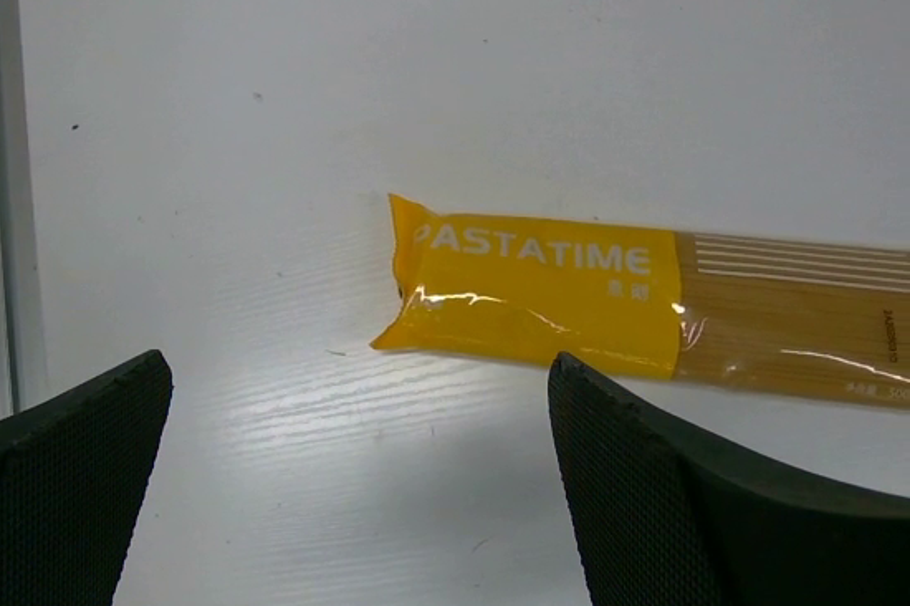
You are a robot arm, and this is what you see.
Laterally, the yellow spaghetti packet at (735, 312) lies away from the gripper tips by 0.185 meters right.
